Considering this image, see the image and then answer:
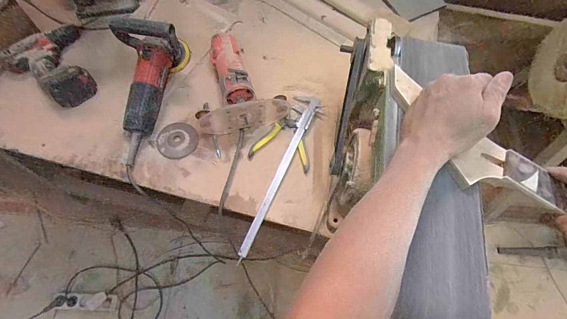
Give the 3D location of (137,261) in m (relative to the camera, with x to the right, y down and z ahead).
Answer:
(-0.569, 0.397, 1.224)

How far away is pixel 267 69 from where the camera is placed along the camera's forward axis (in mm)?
785

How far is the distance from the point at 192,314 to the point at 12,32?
1.018 metres

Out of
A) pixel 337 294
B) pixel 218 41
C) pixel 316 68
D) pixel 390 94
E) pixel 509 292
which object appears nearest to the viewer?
pixel 337 294

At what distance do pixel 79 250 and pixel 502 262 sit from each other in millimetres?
1737

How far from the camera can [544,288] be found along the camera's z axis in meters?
1.263

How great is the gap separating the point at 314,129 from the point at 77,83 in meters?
0.522

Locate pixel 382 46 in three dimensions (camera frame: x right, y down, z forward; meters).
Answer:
(0.151, -0.174, 0.482)

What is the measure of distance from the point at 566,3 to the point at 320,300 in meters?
1.359

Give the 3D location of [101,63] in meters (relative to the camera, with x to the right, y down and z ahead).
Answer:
(-0.450, -0.237, 0.775)

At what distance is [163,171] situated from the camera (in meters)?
0.655

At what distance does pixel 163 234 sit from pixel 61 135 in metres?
0.694

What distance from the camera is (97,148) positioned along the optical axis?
25.91 inches

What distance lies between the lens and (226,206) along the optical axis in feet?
2.068

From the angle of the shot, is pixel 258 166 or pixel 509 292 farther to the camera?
pixel 509 292

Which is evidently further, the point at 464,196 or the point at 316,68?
the point at 316,68

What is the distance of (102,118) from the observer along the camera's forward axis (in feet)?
2.228

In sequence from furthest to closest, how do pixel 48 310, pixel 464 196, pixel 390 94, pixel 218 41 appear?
1. pixel 48 310
2. pixel 218 41
3. pixel 390 94
4. pixel 464 196

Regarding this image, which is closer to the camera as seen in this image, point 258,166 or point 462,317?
point 462,317

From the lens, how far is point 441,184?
385 mm

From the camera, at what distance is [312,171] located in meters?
0.676

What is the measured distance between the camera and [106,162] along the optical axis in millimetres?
648

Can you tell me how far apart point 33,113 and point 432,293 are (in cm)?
82.0
